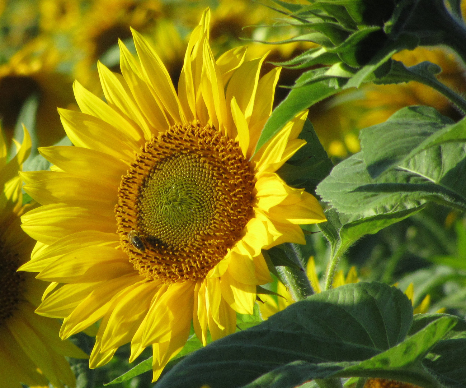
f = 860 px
1. Work out how long the yellow petal at 193,68 is. Report lengths in centimeters. Just the number.
7.0
2. Can you tell whether the sunflower stem at 296,275 is broader than 3 centimetres? Write 1 for yes and 0 for no.
0
3. Can you estimate how wide the large yellow sunflower at 164,200 actually is (centimeters)? Just the number.
22.5
4. How wide does the sunflower center disc at 185,202 measure (centimeters)? Just the number.
10.6
